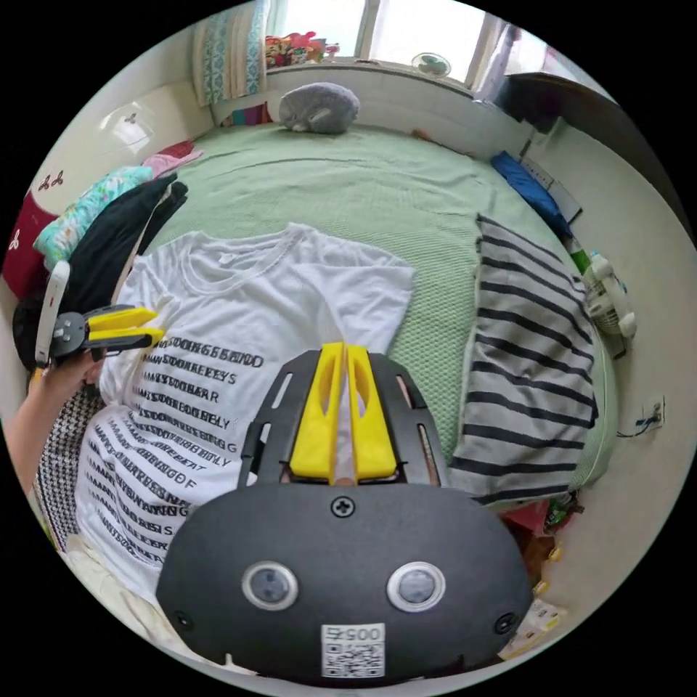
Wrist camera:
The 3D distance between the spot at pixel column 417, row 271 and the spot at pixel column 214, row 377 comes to 31.2 centimeters.
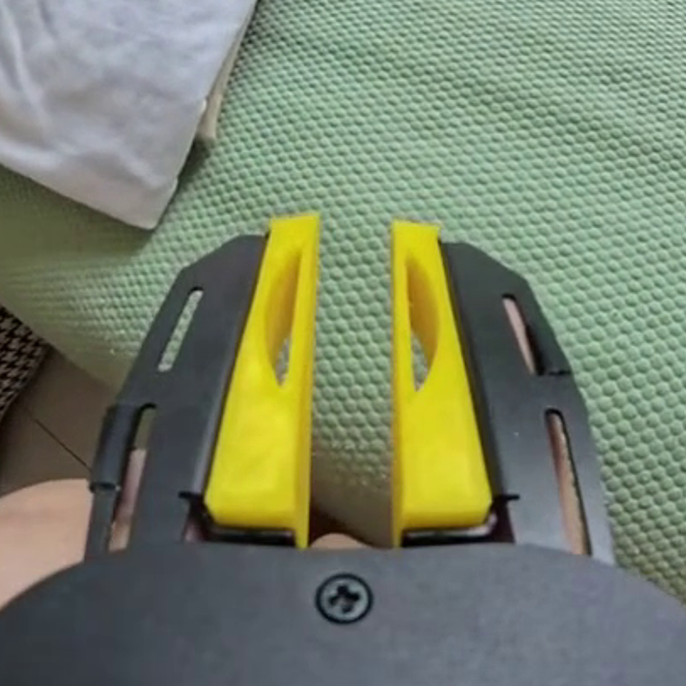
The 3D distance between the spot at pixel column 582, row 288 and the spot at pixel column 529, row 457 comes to 16.2 centimeters.
